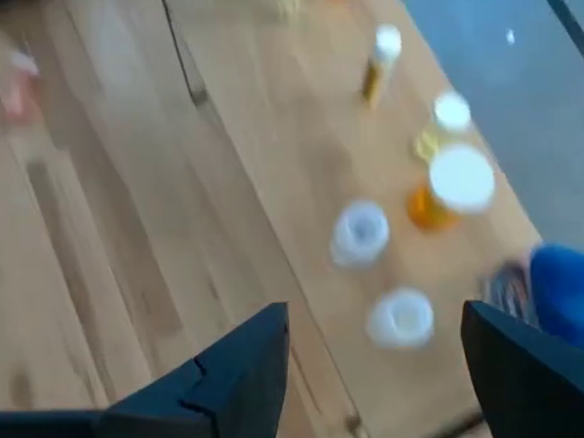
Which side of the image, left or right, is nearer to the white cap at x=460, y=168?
Right.

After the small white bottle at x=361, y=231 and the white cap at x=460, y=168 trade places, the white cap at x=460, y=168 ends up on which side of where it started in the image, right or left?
Left.

